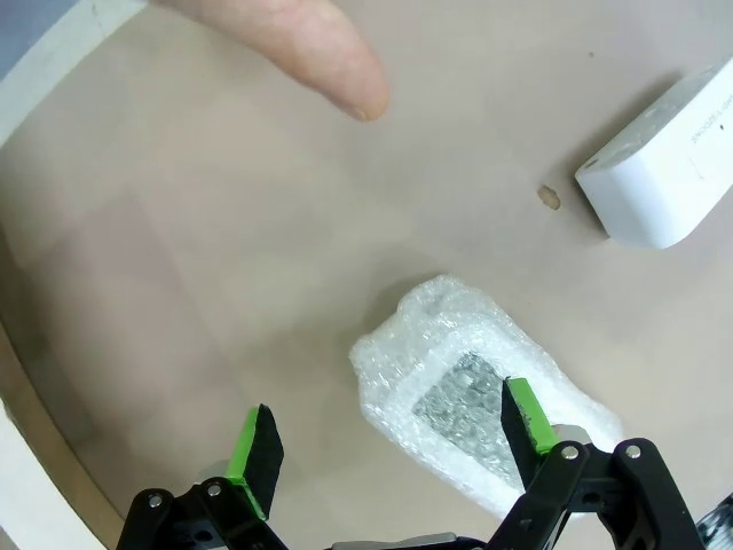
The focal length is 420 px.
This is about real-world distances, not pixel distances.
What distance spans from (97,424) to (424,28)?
35.1cm

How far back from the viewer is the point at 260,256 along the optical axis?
0.230 m

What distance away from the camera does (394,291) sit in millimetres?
230

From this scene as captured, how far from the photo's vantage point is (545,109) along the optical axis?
0.209 m

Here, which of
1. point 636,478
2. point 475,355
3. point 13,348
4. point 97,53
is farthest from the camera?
point 13,348

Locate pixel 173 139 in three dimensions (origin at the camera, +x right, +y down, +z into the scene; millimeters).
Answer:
(-114, -84, 220)

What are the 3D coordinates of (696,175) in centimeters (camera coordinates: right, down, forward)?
(15.3, -4.8, 14.3)

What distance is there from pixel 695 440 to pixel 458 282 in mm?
259

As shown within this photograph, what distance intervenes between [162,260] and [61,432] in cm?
18.6

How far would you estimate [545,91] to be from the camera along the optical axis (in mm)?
207

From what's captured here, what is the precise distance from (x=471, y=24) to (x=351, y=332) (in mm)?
193

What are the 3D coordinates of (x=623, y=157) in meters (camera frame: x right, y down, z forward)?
(0.117, -0.055, 0.157)

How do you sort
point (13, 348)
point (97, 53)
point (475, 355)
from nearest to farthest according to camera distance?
point (475, 355), point (97, 53), point (13, 348)

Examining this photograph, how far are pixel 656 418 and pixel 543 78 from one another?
24.6 cm

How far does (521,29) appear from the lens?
201 millimetres

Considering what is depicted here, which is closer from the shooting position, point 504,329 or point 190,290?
point 504,329

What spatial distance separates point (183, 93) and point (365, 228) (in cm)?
13.8

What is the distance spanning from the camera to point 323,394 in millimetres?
242

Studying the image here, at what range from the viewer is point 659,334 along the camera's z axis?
0.745 feet

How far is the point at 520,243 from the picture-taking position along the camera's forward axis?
0.729 feet

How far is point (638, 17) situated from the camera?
0.632ft

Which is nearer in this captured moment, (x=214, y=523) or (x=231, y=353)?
(x=214, y=523)
